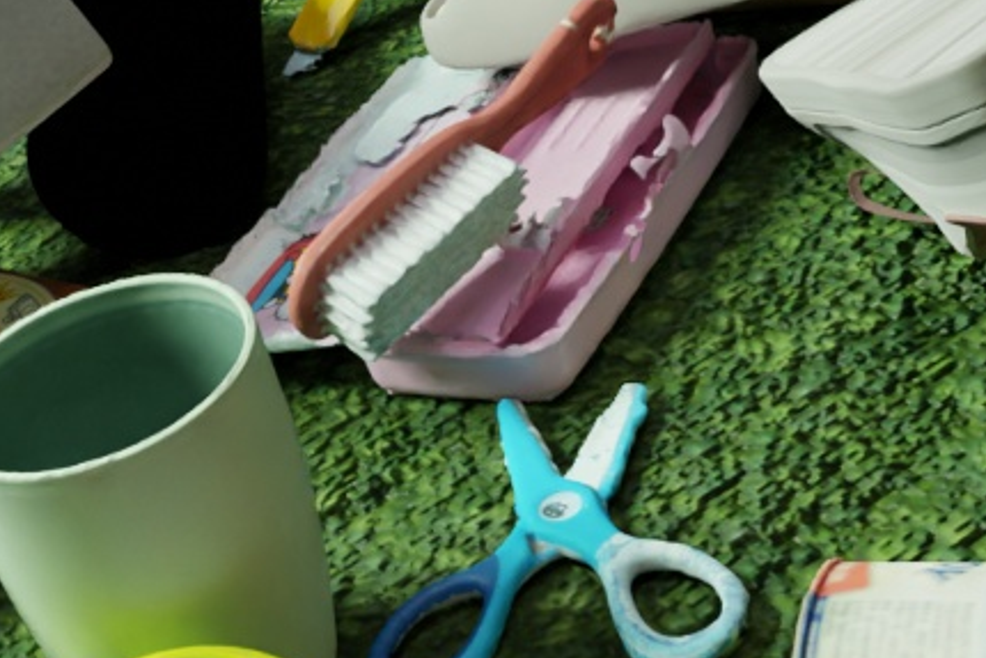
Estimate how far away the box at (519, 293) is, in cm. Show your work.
Opposite edges: (704, 21), (376, 384)
Physical size ≈ 16.8 cm
Size in pixels = √((704 − 376)² + (384 − 21)²) = 489 px
Focal length ≈ 2100 px
Depth = focal length × physical size / size in pixels = 2100 × 16.8 / 489 = 72.1 cm
